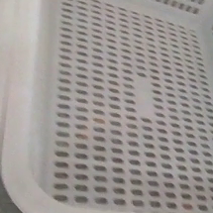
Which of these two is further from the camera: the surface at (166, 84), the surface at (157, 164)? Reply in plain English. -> I'd go with the surface at (166, 84).
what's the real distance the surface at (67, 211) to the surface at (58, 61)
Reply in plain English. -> Just about 208 mm.
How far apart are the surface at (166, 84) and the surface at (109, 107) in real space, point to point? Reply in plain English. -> About 78 mm.
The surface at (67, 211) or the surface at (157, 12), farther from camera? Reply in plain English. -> The surface at (157, 12).
